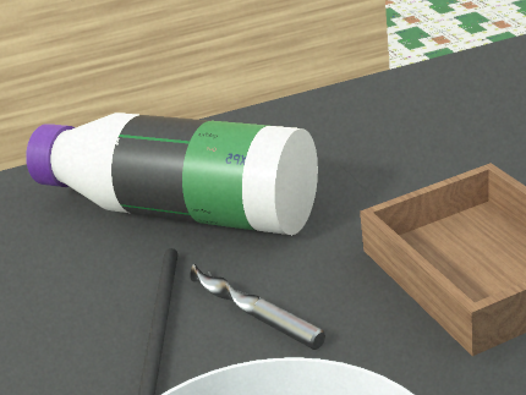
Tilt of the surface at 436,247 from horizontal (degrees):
0 deg
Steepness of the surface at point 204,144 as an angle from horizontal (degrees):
27 deg
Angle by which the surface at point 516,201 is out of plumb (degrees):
0 deg
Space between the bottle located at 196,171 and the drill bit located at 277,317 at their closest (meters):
0.026 m
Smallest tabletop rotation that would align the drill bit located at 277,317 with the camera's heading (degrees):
39 deg
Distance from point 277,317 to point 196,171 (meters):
0.080 m
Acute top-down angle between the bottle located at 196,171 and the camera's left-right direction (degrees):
25 deg
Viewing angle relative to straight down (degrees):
59 deg
